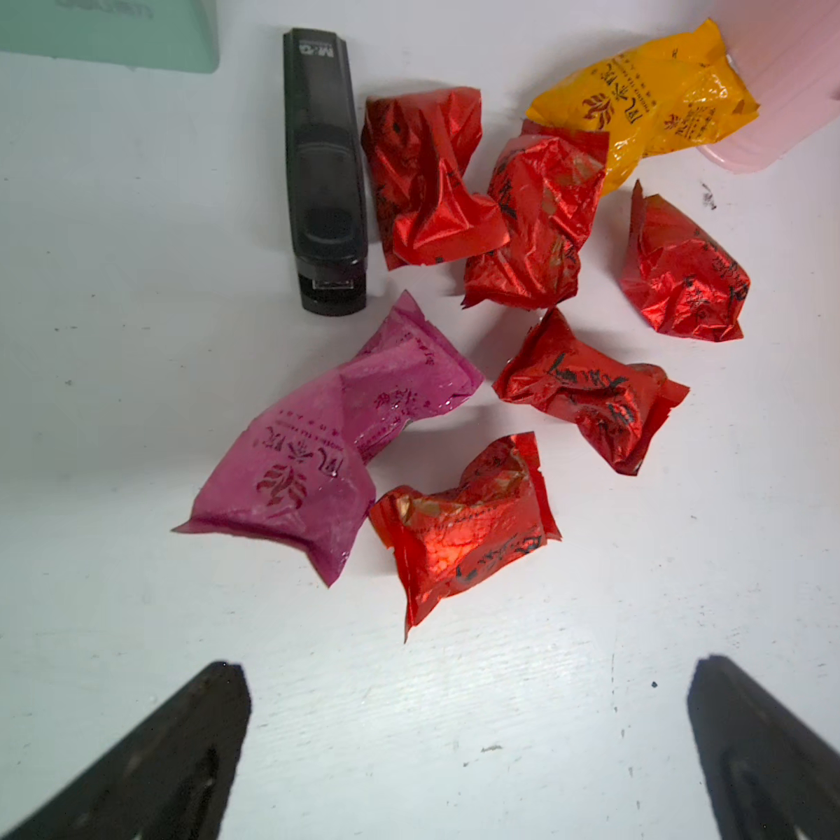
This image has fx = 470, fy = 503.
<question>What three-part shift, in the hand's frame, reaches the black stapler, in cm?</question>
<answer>5.7 cm left; 8.3 cm up; 13.7 cm forward</answer>
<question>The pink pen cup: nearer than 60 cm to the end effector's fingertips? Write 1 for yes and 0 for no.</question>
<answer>1</answer>
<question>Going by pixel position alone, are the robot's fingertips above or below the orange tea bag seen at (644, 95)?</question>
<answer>Below</answer>
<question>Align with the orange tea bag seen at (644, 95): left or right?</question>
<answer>Right</answer>
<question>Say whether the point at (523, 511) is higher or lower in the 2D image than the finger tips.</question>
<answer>Higher</answer>
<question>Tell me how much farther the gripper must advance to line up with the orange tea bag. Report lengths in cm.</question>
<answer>19.7 cm</answer>
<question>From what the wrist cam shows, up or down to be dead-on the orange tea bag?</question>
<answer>Up</answer>
